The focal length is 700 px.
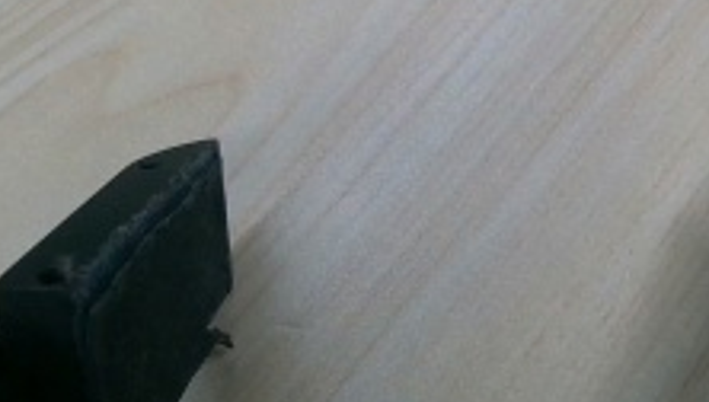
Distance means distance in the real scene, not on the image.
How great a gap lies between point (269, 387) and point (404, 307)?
0.021 metres

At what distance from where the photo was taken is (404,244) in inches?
4.19

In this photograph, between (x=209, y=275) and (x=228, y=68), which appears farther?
(x=228, y=68)

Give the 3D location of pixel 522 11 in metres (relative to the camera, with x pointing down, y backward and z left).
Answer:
(-0.034, -0.121, -0.030)

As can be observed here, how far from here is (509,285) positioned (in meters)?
0.102

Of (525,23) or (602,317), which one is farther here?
(525,23)

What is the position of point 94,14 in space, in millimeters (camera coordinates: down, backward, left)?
(-34, -130, 47)

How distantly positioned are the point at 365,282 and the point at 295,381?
0.055 ft

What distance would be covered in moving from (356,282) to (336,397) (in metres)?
0.016

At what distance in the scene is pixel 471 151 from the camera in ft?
0.364

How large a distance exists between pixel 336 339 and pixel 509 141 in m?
0.041

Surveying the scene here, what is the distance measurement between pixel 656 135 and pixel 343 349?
0.060m

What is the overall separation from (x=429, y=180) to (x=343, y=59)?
0.028 m

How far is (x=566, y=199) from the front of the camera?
0.106 meters

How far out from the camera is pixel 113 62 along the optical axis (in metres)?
0.126

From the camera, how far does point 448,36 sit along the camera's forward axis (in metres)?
0.120

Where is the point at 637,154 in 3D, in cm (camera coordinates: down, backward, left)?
(-0.7, -10.7, -4.6)

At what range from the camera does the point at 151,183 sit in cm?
8.0

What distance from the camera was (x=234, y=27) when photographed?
126 mm

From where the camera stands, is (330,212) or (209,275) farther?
(330,212)

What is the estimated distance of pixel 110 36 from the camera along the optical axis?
0.128m
